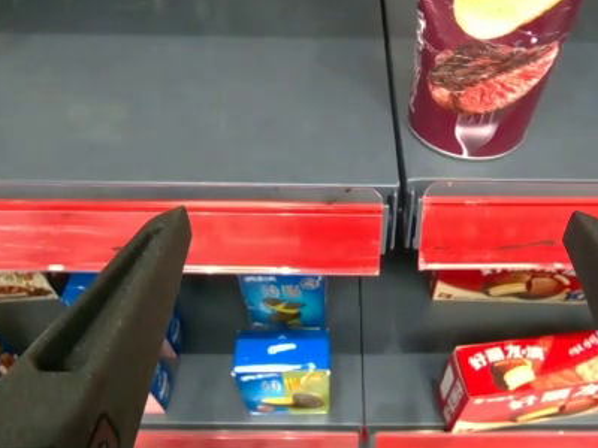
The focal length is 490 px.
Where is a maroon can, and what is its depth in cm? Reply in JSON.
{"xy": [495, 15], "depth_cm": 20.0}
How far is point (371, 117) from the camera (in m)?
0.276
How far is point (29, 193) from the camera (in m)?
0.254
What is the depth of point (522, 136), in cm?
26.0
